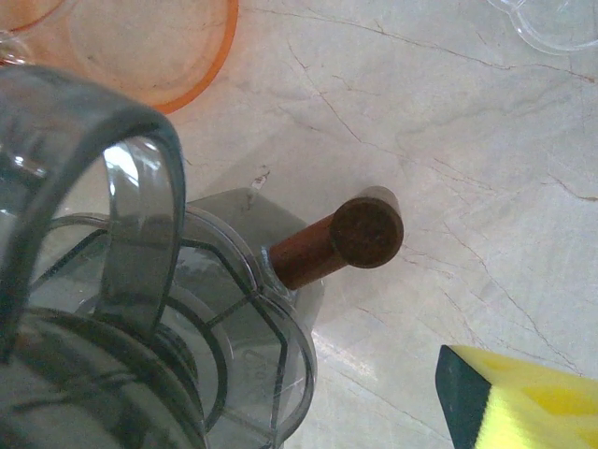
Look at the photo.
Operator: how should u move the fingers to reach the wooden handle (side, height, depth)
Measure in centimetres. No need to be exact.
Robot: That's 2 cm right, 3 cm up and 2 cm forward.
